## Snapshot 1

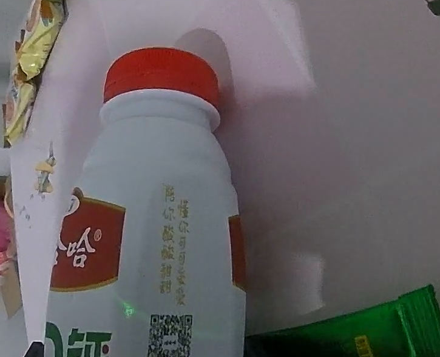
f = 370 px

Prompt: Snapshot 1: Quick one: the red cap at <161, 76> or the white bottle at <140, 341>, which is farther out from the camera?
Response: the red cap

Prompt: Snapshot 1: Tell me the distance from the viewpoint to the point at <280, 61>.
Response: roughly 12 cm

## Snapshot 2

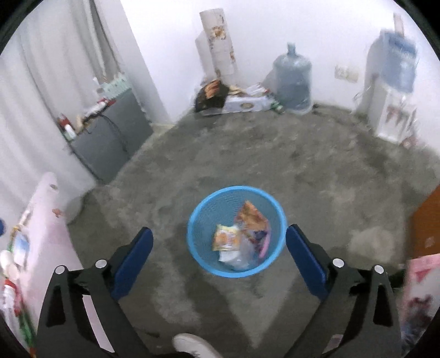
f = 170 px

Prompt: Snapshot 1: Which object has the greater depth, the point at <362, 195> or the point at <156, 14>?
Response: the point at <156, 14>

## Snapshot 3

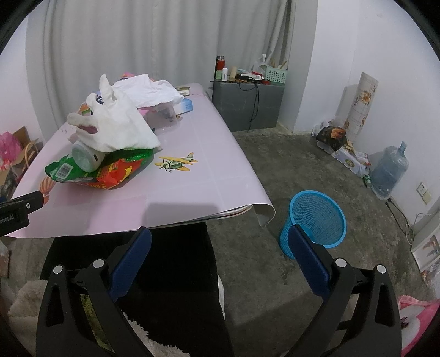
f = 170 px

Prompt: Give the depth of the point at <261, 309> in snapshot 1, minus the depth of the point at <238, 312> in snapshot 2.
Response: -30 cm

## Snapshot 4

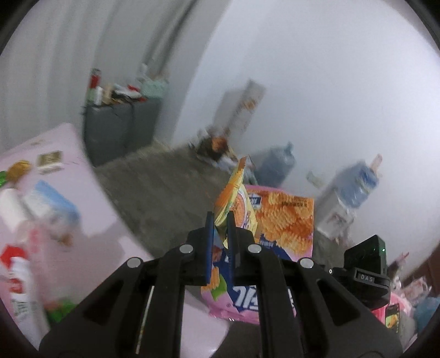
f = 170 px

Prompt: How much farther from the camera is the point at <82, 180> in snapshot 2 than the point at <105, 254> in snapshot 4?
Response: 73 cm

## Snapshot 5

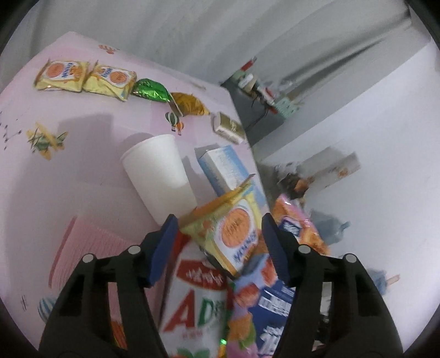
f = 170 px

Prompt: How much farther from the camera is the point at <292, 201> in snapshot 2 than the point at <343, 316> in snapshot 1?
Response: 53 cm

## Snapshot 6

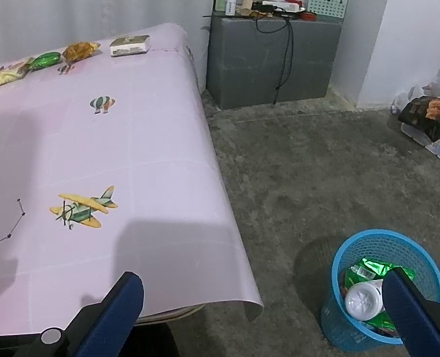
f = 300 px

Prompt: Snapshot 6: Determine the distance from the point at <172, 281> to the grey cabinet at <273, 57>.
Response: roughly 113 cm

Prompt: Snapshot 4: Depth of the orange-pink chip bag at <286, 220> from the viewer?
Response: roughly 24 cm

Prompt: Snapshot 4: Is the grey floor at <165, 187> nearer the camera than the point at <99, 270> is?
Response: no

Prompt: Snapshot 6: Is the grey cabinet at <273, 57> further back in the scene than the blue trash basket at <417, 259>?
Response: yes

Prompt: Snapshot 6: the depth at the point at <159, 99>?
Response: roughly 41 cm

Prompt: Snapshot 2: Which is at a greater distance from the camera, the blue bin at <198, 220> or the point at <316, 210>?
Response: the point at <316, 210>

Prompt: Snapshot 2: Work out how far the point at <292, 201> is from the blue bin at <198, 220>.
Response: roughly 39 cm

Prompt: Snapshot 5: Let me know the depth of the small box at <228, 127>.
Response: roughly 37 cm

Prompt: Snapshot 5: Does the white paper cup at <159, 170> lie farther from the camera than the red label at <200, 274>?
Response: yes

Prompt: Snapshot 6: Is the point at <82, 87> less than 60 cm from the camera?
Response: yes

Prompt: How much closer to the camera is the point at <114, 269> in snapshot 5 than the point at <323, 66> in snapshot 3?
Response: 89 cm

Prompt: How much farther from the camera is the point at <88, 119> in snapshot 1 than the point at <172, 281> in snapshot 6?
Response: 4 cm

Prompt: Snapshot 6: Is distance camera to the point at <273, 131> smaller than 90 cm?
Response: no

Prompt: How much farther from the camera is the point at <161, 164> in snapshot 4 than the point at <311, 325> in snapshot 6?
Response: 62 cm

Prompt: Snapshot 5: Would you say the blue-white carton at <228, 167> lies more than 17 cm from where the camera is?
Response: yes

